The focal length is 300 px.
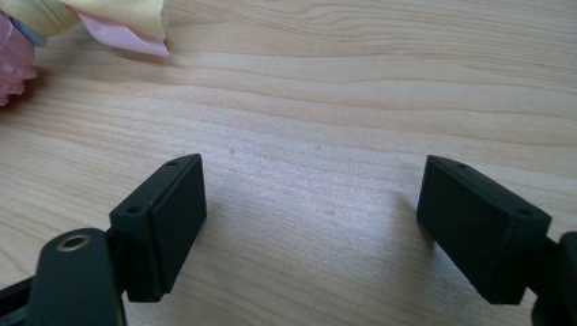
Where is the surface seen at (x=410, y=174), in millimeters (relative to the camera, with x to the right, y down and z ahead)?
(45, 4, 109)

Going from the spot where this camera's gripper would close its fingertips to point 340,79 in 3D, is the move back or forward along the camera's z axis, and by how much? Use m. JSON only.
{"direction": "forward", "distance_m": 0.019}

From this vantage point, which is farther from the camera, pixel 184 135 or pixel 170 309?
pixel 184 135

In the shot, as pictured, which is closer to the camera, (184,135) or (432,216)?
(432,216)

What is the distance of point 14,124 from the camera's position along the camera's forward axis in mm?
121

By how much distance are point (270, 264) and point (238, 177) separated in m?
0.03

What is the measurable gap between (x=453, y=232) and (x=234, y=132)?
8.3 centimetres

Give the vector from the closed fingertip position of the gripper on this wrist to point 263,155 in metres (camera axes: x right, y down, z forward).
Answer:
(-0.018, -0.009, 0.001)

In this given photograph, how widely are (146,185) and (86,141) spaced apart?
66 mm

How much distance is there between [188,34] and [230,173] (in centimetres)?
8.1

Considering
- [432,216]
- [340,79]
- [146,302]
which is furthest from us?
[340,79]

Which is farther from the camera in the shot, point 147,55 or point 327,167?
point 147,55

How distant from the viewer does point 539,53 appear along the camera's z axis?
0.454ft

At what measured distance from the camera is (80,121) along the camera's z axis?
121 mm

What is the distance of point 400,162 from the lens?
112 millimetres

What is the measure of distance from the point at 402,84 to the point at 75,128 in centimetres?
13.9

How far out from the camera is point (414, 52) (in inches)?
5.47

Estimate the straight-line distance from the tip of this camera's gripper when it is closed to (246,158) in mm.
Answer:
26

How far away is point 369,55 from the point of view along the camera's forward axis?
13.8 centimetres

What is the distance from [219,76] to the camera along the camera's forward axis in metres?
0.13

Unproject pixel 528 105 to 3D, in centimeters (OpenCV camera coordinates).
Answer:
(10.2, -2.4, 12.4)

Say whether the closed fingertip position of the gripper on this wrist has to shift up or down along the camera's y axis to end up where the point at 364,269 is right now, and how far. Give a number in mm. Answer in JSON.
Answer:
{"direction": "down", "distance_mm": 27}

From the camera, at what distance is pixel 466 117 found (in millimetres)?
121

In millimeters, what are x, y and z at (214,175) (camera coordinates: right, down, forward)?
(-27, 5, 110)

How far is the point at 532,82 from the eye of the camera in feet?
0.43

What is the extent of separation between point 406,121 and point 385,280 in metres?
0.06

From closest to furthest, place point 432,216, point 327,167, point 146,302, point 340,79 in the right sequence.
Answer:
point 146,302, point 432,216, point 327,167, point 340,79
